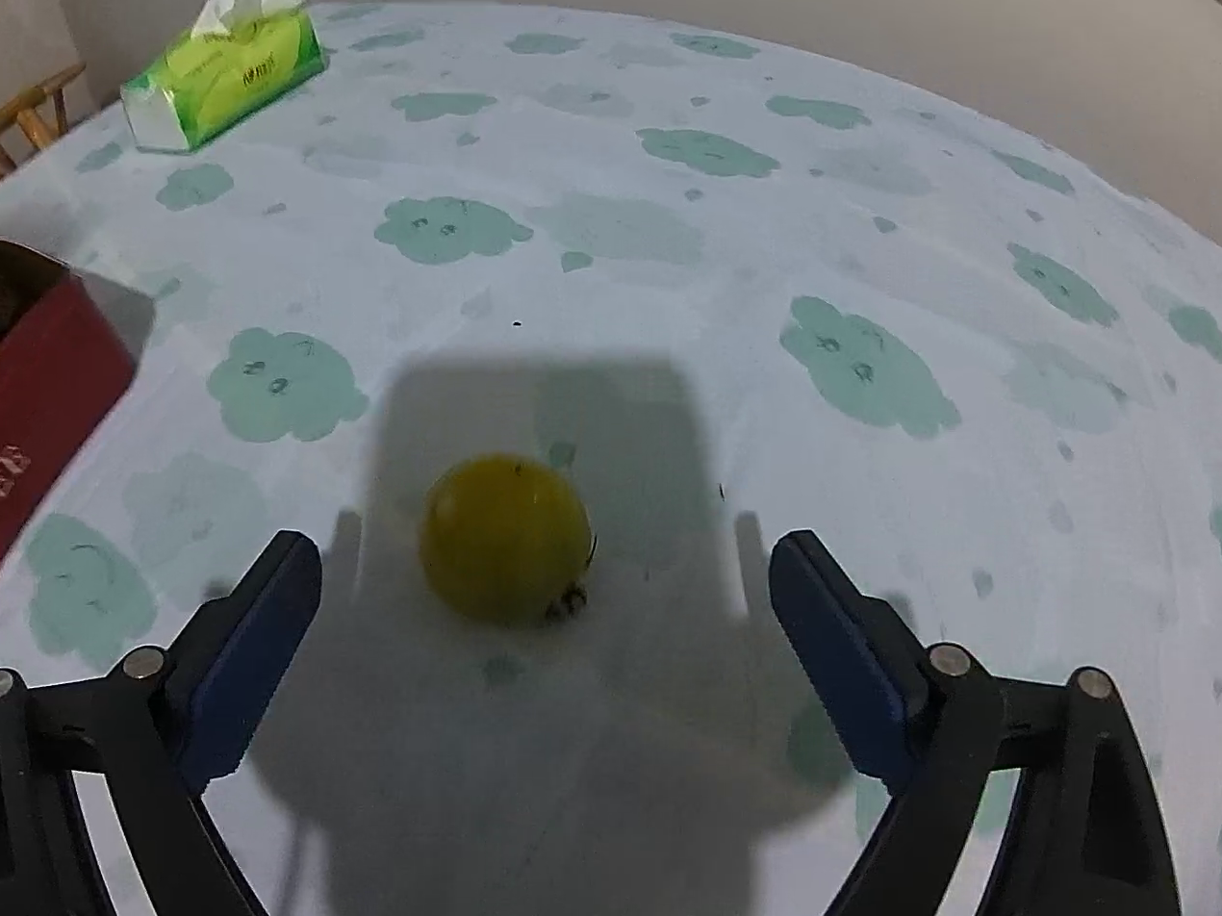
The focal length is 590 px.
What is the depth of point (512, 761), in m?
0.104
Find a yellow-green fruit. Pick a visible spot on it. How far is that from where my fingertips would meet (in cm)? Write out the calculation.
Where the fingertips would meet: at (549, 536), depth ~ 12.9 cm
Yellow-green fruit: at (504, 538), depth ~ 11.0 cm
Ahead = object depth - fingertip depth = 11.0 - 12.9 = -1.9 cm
Right of the fingertips ~ -0.9 cm
Down from the fingertips ~ -0.5 cm
Total distance = sqrt(ahead**2 + right**2 + down**2) = sqrt((-1.9)**2 + (-0.9)**2 + (-0.5)**2) = 2.2 cm
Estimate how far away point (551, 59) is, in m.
0.364
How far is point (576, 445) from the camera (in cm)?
15.8
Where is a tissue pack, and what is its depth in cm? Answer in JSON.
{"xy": [223, 67], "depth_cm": 31.5}
